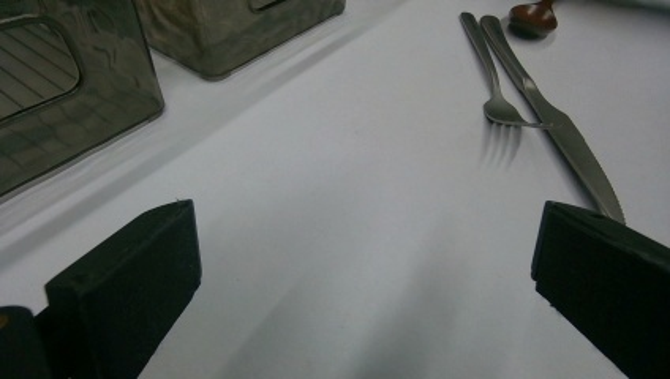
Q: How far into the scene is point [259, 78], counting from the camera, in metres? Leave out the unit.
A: 0.215
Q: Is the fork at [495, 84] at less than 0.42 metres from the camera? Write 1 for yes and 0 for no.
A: 1
